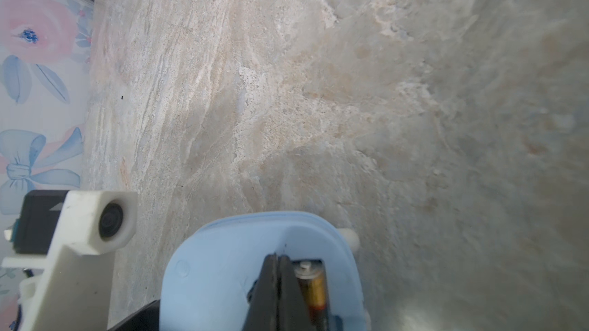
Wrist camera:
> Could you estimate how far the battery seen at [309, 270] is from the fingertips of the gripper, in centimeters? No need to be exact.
1 cm
